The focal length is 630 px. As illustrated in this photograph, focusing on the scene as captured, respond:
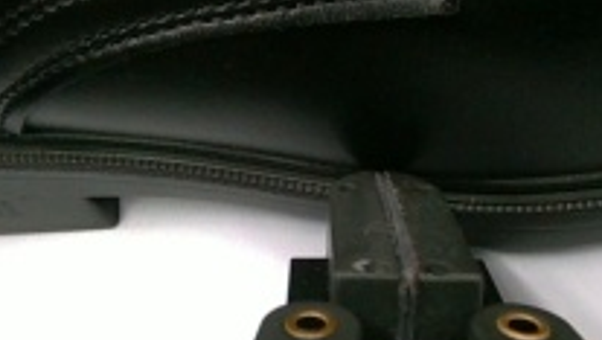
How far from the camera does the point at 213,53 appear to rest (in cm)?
11.1

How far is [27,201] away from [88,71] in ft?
0.16

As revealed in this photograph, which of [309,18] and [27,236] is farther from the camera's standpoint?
[27,236]

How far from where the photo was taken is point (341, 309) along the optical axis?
73mm

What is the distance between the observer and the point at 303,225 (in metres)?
0.14

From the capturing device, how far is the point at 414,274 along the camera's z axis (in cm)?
7.6

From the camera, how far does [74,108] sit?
10.2cm

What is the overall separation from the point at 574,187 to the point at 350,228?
0.06 meters

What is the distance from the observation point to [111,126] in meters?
0.11

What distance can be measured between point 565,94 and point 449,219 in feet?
0.14

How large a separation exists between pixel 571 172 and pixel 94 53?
0.310ft

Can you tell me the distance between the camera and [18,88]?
105mm

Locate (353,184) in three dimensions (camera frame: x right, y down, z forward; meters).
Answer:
(0.009, 0.002, 0.103)

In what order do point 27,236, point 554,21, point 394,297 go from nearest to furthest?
point 394,297 < point 554,21 < point 27,236

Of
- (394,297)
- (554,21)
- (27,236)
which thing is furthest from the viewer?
(27,236)

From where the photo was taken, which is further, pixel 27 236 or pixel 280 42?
pixel 27 236

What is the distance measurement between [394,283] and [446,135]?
3.4 centimetres

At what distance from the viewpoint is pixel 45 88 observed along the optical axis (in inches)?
3.97

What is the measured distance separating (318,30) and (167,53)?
0.088 feet

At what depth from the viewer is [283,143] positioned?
106 mm

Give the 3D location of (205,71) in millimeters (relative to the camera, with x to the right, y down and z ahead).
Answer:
(-17, -18, 113)

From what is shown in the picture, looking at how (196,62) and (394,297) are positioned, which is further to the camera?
(196,62)

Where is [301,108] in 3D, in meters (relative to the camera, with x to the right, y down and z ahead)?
(0.000, -0.011, 0.119)
